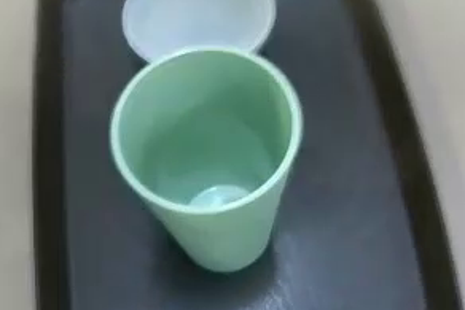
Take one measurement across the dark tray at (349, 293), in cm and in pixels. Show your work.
Actual size ≈ 28.7 cm
Edge pixels: (34, 169), (423, 152)
Apparent size = sqrt((423 - 34)^2 + (169 - 152)^2) = 389 px
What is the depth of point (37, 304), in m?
0.386
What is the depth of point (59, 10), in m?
0.499
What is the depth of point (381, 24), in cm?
42.7
